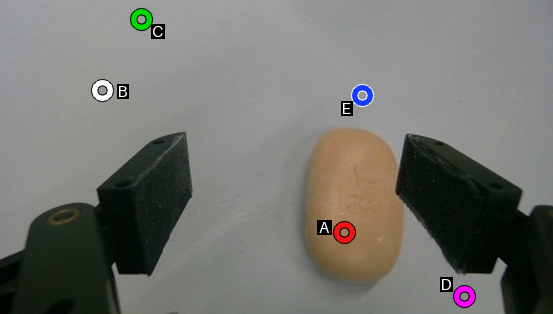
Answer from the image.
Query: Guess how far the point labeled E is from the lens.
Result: ~218 millimeters
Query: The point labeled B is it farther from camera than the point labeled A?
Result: Yes
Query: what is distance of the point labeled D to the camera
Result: ~171 millimeters
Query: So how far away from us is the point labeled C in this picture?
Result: ~223 millimeters
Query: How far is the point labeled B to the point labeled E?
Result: ~190 millimeters
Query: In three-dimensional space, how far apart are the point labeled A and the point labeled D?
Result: ~91 millimeters
